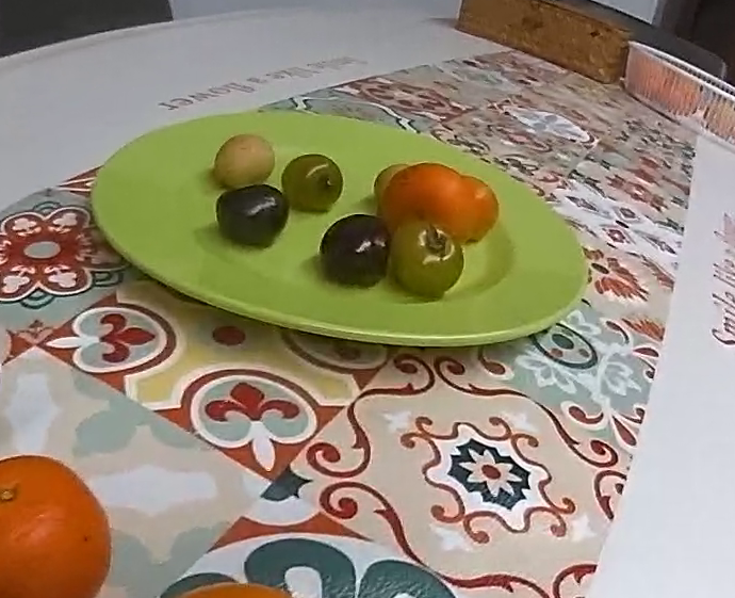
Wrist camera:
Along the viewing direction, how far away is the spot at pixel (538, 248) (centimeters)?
Approx. 29.5 centimeters.

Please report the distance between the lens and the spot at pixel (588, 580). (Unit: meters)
Approx. 0.166 meters.

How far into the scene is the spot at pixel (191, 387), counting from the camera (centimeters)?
Approx. 19.5 centimeters.

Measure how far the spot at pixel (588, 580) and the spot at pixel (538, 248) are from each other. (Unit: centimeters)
Approx. 16.3 centimeters.

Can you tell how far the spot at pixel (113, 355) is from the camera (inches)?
Approx. 7.9 inches.

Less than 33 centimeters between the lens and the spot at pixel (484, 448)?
Yes.

